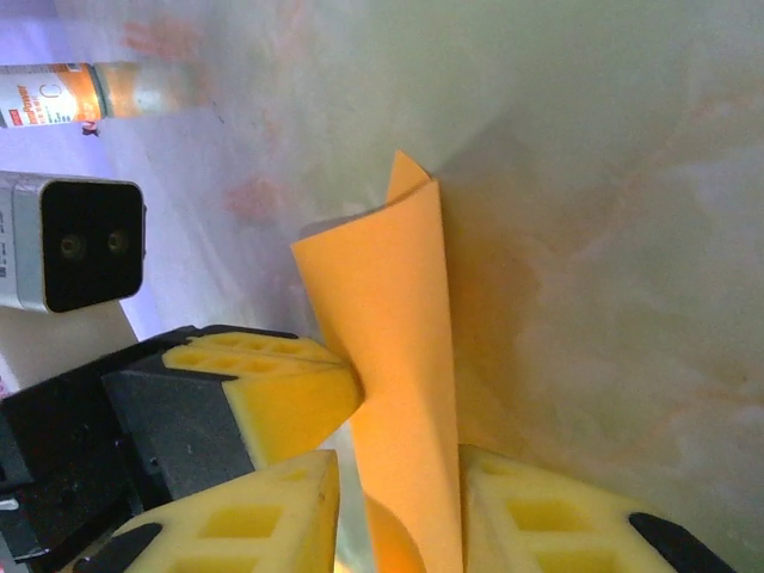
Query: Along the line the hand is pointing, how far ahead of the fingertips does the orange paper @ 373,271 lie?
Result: 42 mm
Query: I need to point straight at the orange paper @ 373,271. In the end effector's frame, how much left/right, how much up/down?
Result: 5 mm left / 25 mm up
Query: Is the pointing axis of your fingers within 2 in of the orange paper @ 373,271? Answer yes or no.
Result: yes
